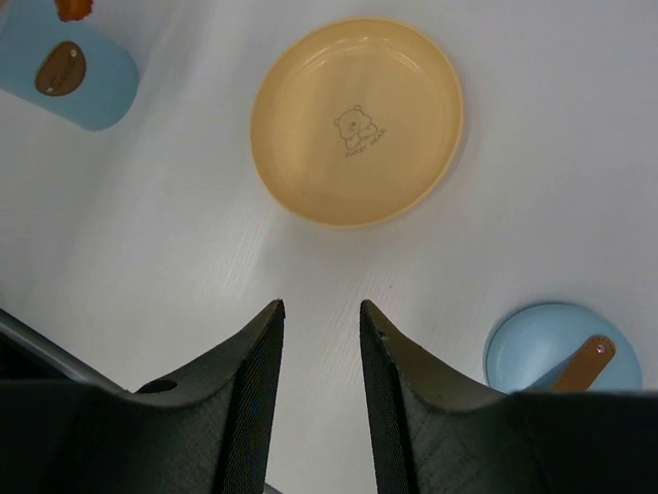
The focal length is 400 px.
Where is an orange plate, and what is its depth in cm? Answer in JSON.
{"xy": [356, 119], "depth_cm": 38.4}
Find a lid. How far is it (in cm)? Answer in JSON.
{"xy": [529, 350], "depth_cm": 31.3}
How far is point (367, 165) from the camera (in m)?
0.376
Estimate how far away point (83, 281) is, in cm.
45.6
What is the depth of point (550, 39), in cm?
35.0
